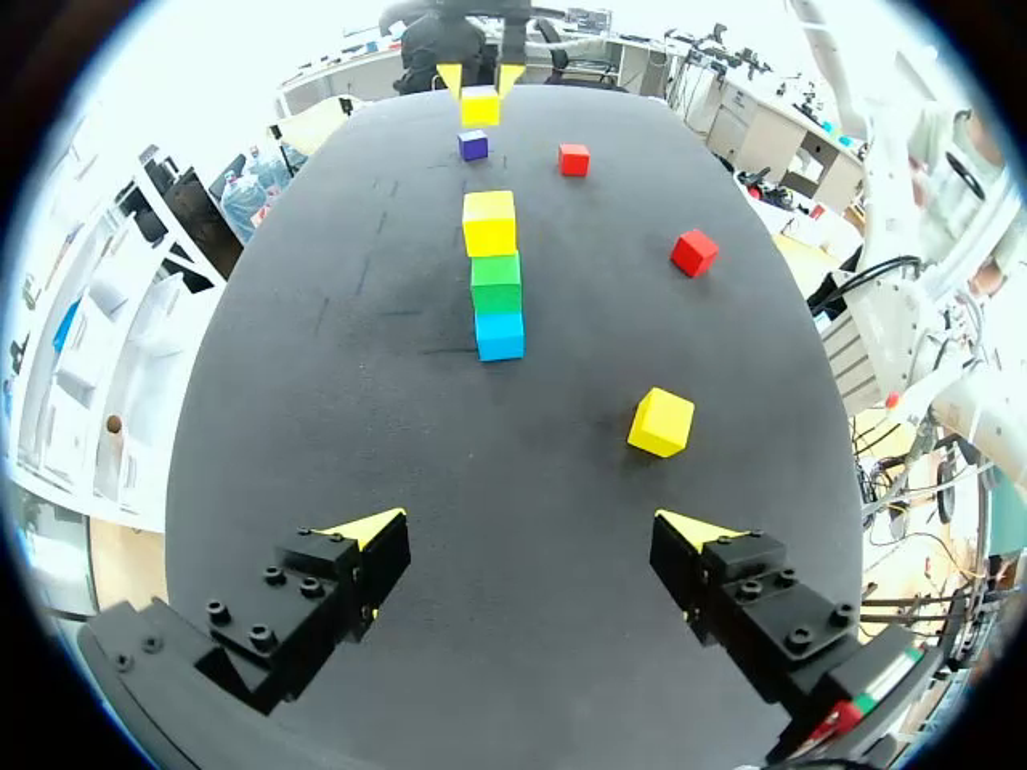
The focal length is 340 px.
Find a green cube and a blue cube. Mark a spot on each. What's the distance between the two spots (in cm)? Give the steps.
Green cube: at (493, 273), depth ~ 19.2 cm
Blue cube: at (498, 329), depth ~ 21.3 cm
Difference in the image plane ~ 3.1 cm
Depth difference = 21.3 - 19.2 = 2.1 cm
Straight-line distance = sqrt(difference in the image plane**2 + depth difference**2) = sqrt(3.1**2 + 2.1**2) = 3.7 cm
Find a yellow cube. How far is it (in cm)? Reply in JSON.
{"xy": [661, 425], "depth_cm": 19.2}
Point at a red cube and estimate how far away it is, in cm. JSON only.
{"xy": [694, 255], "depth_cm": 25.8}
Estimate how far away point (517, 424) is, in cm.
22.1
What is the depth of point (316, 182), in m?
0.348
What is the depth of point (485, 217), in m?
0.173
